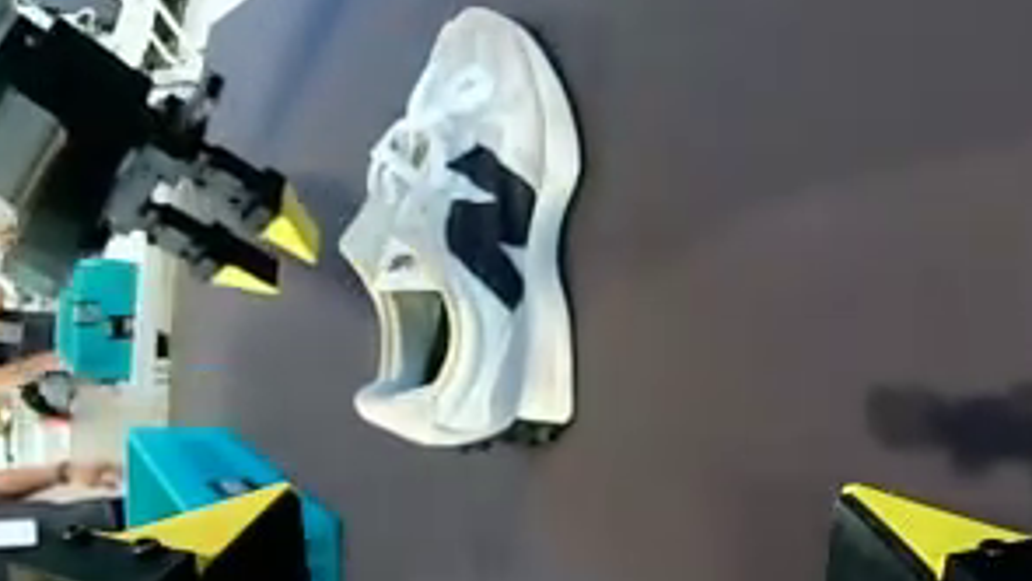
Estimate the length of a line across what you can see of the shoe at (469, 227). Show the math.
Real size: about 12.7 cm
Edges: (352, 224), (561, 230)
Apparent size = sqrt((561 - 352)^2 + (230 - 224)^2) = 209 px
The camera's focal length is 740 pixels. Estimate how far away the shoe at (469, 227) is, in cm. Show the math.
Depth = focal length * real size / apparent size = 740 * 12.7 / 209 = 45.0 cm
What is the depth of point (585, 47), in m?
0.479
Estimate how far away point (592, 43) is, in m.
0.475
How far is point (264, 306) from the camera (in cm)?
81.7
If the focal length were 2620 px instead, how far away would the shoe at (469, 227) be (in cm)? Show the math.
Depth = focal length * real size / apparent size = 2620 * 12.7 / 209 = 159.2 cm
